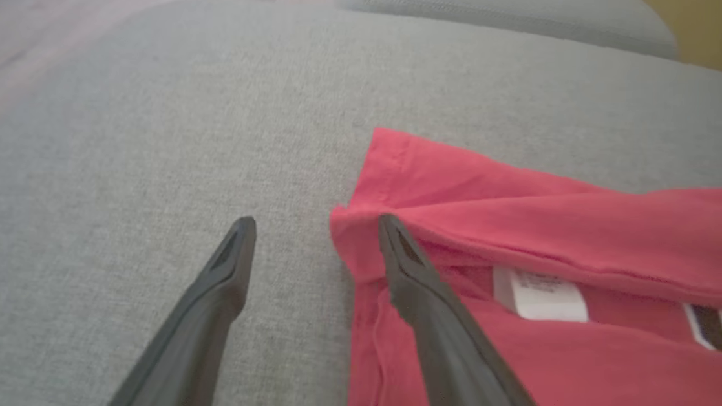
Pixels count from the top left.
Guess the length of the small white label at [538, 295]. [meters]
0.033 m, roughly.
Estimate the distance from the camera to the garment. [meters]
It's about 0.118 m away.
